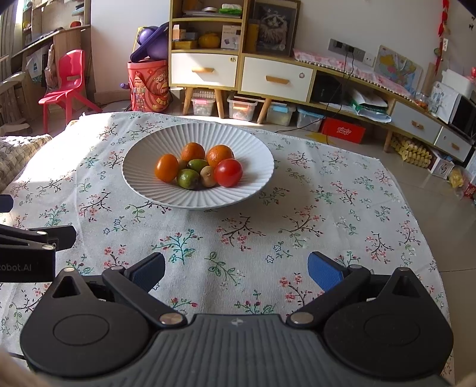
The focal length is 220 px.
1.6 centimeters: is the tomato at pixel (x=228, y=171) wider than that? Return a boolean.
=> True
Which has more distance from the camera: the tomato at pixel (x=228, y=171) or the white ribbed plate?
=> white ribbed plate
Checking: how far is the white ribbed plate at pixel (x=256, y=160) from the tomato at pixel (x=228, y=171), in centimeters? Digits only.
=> 6.7
